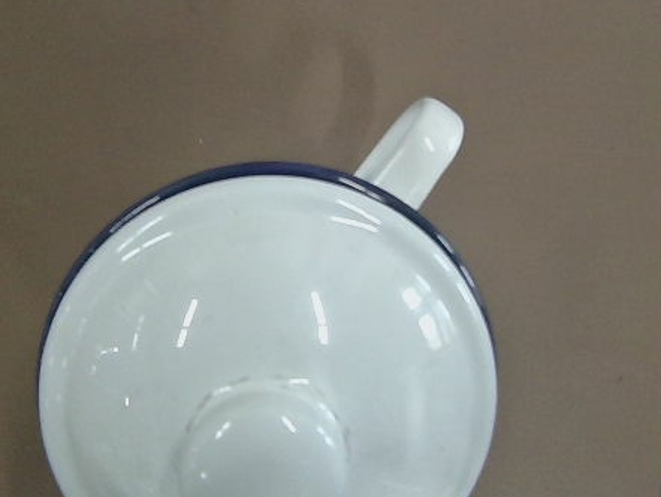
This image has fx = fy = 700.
Question: In this picture, how far from the camera is the point at (9, 472) in mm?
Answer: 272

Question: Tell me how far it is between the point at (139, 276) and the white domed lid near (275, 369). Answer in mm. (Use "absent" if it's out of view.)
Answer: 36

